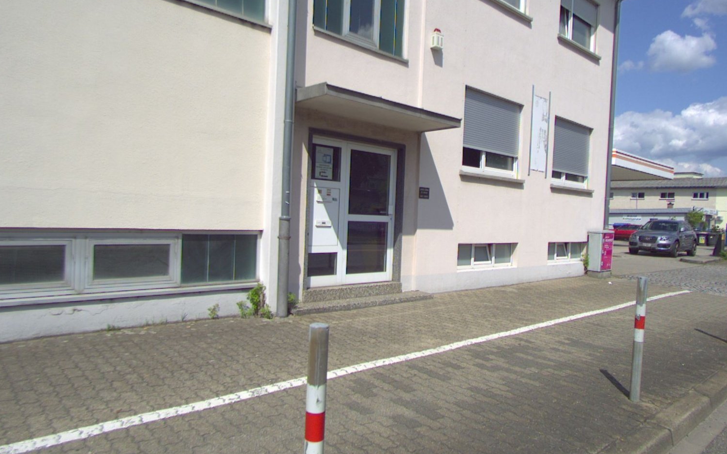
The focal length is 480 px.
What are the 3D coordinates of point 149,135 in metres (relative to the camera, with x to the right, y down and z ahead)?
(-2.26, -0.93, 5.07)

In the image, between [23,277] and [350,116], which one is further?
[350,116]

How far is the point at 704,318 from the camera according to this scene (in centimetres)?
716

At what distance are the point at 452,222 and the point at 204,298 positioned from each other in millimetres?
4546

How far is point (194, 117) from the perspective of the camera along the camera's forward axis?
5371mm

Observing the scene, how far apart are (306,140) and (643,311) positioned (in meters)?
5.79

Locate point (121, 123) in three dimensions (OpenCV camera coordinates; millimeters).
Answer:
(-2468, -1017, 4887)

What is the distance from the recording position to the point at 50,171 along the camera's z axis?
4.51 m

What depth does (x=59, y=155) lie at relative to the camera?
14.9 ft

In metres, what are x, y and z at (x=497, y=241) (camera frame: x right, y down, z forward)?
(2.61, 0.27, 9.37)

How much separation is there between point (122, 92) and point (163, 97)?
0.41 metres

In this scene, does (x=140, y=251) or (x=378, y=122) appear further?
(x=378, y=122)

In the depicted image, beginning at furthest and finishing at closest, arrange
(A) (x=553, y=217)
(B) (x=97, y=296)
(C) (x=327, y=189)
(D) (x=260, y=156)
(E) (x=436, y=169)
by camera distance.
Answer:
1. (A) (x=553, y=217)
2. (E) (x=436, y=169)
3. (C) (x=327, y=189)
4. (D) (x=260, y=156)
5. (B) (x=97, y=296)

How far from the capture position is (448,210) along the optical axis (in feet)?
27.3

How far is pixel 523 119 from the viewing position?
387 inches

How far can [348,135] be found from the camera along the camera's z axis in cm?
682

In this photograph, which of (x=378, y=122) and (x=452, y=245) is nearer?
(x=378, y=122)

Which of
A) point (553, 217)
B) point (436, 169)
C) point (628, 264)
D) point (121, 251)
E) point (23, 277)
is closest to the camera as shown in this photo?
point (23, 277)

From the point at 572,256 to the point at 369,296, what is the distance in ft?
22.5

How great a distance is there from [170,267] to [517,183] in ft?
22.8

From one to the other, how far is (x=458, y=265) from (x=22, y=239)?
6606mm

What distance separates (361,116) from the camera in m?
6.90

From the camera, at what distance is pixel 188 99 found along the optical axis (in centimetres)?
532
